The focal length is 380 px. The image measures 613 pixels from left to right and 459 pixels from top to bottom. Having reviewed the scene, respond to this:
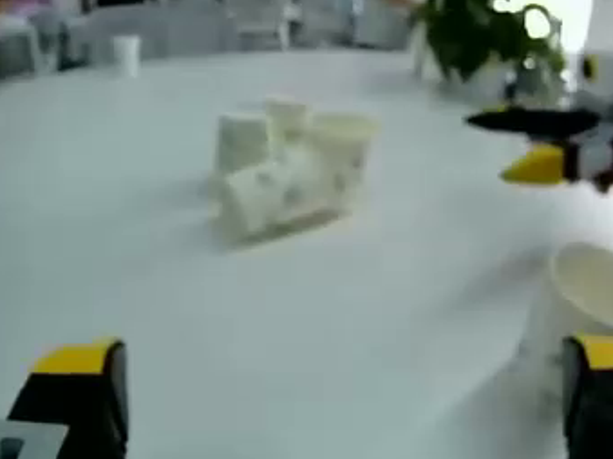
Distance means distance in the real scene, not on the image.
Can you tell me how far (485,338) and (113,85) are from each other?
826 mm

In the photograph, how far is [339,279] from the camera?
0.979 feet

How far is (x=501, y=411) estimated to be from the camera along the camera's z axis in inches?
7.79

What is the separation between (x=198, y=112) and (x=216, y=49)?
59.0 cm

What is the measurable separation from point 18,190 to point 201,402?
0.341 m

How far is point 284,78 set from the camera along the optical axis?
0.822 metres

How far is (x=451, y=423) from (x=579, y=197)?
41.7 cm

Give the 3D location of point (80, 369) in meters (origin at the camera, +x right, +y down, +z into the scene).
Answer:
(-0.063, 0.041, 0.089)

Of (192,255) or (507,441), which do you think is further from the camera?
(192,255)

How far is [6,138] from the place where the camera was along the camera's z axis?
469 millimetres

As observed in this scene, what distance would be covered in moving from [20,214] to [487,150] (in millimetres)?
643

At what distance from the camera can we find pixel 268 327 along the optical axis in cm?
25.4

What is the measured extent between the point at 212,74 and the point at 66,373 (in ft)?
2.786

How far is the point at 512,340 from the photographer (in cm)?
24.7

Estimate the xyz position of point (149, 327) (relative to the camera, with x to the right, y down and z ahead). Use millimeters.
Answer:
(-106, 69, 241)

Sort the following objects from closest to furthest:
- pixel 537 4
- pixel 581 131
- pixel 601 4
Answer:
pixel 581 131 → pixel 537 4 → pixel 601 4

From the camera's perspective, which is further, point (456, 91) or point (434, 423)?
point (456, 91)

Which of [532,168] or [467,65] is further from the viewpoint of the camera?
[467,65]

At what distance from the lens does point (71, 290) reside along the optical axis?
25.5 centimetres

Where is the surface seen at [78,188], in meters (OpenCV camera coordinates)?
(-0.253, -0.037, 0.372)

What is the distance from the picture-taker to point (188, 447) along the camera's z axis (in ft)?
0.577

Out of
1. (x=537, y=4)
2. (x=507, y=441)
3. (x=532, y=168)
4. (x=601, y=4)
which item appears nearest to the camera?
(x=507, y=441)

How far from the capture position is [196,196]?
1.260ft
